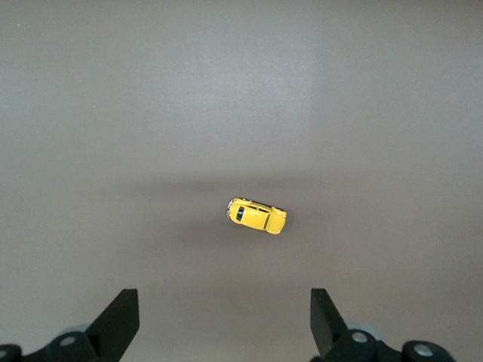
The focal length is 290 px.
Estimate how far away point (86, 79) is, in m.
0.50
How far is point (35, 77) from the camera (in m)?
0.49
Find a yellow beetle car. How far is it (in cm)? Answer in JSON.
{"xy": [252, 214], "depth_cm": 51.6}
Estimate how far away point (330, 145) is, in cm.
53.4
